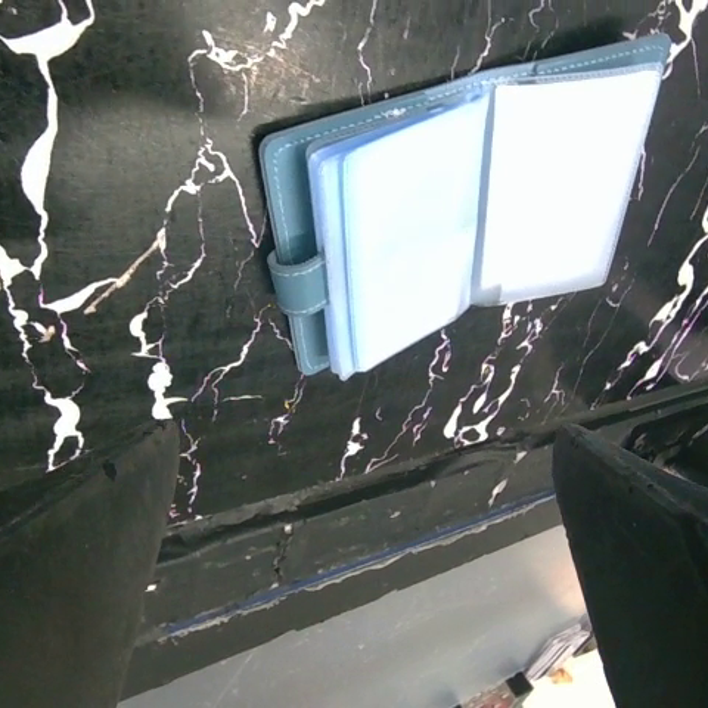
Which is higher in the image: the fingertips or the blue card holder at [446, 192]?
The blue card holder at [446, 192]
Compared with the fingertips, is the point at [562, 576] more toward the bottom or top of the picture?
Bottom
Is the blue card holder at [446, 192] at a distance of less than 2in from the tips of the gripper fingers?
No
